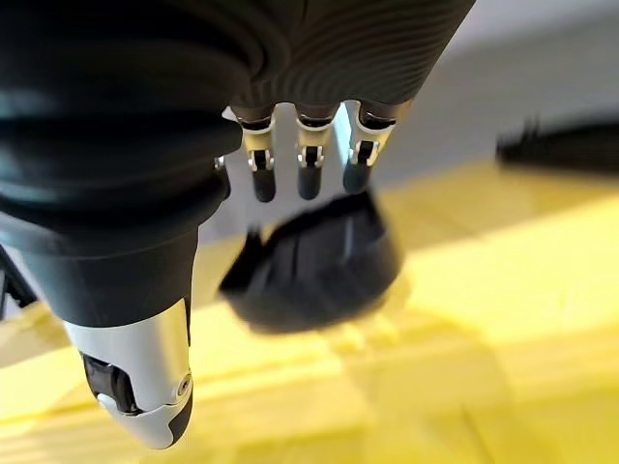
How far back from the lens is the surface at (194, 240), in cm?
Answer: I'd estimate 7.3 centimetres.
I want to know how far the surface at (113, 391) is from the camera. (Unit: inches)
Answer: Depth: 3.1 inches.
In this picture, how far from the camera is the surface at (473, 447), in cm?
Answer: Maybe 15.0 centimetres.
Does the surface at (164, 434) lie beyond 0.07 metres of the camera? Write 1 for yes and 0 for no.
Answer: 1
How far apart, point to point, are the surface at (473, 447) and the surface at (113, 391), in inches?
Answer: I get 6.5 inches.
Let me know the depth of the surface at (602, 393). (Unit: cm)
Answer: Somewhere near 14.9 centimetres.
